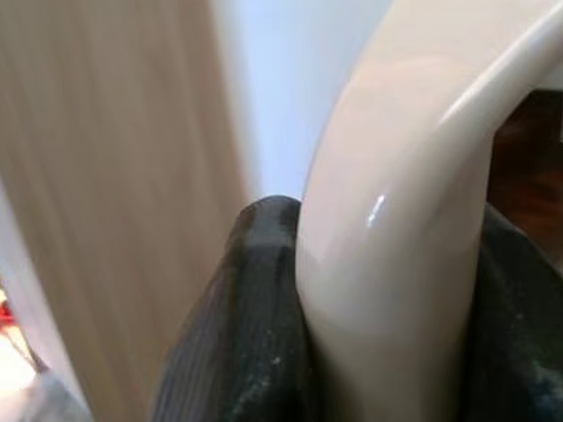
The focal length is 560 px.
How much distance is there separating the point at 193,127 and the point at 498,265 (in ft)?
3.482

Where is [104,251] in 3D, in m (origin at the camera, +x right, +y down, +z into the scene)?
(-0.321, 0.074, 1.031)

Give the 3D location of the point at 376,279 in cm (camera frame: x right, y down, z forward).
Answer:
(1.0, 0.7, 5.7)

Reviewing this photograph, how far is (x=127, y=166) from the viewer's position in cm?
102.4

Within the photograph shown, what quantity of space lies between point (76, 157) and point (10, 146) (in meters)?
0.102

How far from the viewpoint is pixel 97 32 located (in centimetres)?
94.3

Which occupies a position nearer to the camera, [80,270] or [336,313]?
[336,313]

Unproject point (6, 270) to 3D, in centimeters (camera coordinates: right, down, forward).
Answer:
(-56.7, 12.4, 117.6)

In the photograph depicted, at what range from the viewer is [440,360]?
0.206 feet

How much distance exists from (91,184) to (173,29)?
0.311 m

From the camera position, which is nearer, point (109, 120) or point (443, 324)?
point (443, 324)

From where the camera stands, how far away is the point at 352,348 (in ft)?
0.199

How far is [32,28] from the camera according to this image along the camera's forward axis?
2.932 feet

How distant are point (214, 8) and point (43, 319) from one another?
26.03 inches

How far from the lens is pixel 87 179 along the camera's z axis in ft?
3.222

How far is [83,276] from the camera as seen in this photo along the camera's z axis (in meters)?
1.014

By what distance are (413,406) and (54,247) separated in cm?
99.2

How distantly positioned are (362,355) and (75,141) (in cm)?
97.1

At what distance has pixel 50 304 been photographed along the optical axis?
985 mm

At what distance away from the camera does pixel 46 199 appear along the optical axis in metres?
0.947

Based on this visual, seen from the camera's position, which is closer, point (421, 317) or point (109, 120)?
point (421, 317)
